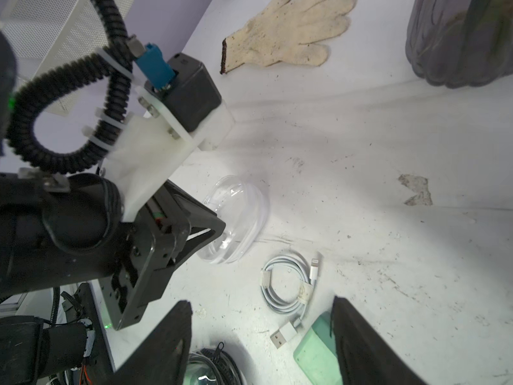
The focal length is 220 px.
Reading the scene left to right like a line of text, which comes first, the cream knitted glove or the dark ribbed vase?

the cream knitted glove

If the cream knitted glove tows the dark ribbed vase behind it, which way is the pair heading in the image, left or right?

left

Does the dark ribbed vase fail to be nearer the camera than the cream knitted glove?

no

If a sensor reports each object's distance from the lens in meters, which reading would be lower, the cream knitted glove or the dark ribbed vase?

the dark ribbed vase

